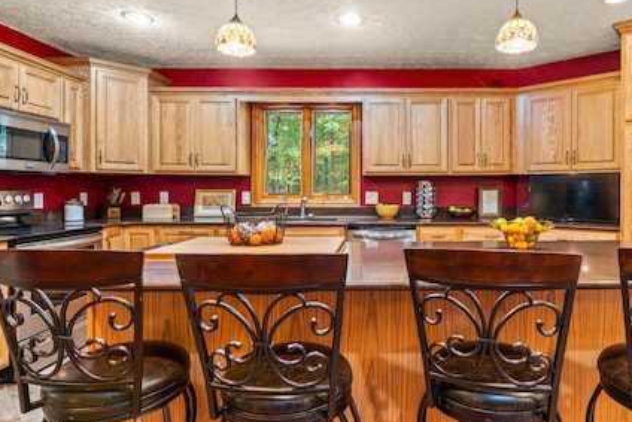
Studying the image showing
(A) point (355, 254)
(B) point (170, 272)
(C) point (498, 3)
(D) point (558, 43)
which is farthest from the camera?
(D) point (558, 43)

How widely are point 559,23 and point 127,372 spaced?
3.51 meters

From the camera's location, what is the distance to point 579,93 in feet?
11.4

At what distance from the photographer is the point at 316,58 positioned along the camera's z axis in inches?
163

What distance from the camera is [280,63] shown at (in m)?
4.33

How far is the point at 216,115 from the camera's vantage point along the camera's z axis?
4390 mm

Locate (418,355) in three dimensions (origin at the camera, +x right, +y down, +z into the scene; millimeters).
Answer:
(407, 565, 1663)

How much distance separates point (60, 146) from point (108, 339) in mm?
2532

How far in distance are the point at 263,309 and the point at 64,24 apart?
3.13 m

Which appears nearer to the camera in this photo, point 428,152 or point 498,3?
point 498,3

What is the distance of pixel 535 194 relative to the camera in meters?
3.94

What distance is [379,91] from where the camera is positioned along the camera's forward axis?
4.15 m

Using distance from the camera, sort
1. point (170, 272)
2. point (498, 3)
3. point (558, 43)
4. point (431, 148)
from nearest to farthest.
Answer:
point (170, 272)
point (498, 3)
point (558, 43)
point (431, 148)

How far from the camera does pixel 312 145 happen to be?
15.2 ft

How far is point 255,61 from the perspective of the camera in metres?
4.34

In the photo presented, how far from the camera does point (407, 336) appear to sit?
166cm

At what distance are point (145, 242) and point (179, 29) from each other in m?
1.87

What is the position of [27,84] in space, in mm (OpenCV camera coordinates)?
(-2097, -945, 3517)

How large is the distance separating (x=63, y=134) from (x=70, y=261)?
301 cm

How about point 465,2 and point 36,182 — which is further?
point 36,182

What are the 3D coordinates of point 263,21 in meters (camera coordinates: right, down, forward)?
(-0.38, -1.44, 3.33)

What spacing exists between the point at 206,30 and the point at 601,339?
3.42 metres
